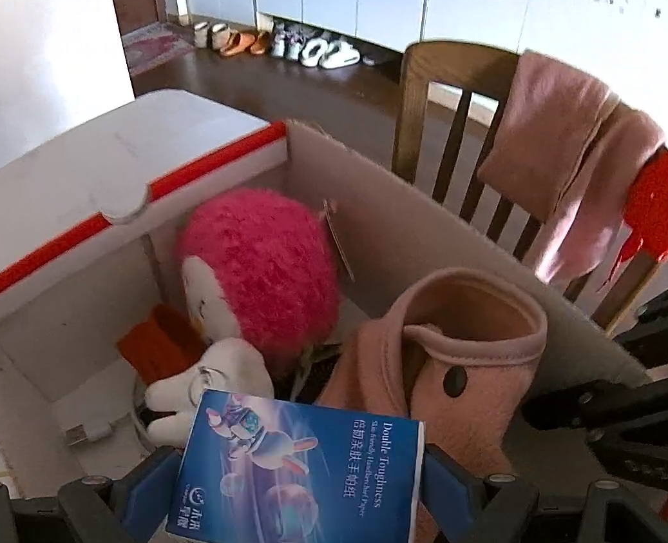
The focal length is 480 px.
<question>How far from the camera would you say the folded pink garment near (457, 360) is? Measure in cm. Roughly is fine. Format: JSON</question>
<answer>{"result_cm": 18}</answer>
<question>Is the open cardboard box near (431, 211) nearer than 29 cm to the camera or not? Format: JSON</question>
<answer>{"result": true}</answer>
<question>Out of the wooden chair near (457, 122) and the spot at pixel (214, 15), which is closer in? Format: JSON</question>
<answer>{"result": "wooden chair near (457, 122)"}</answer>
<question>At what distance from the camera does the orange cloth near (161, 341) appear? Measure in cm. Roughly is fine. Format: JSON</question>
<answer>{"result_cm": 23}</answer>
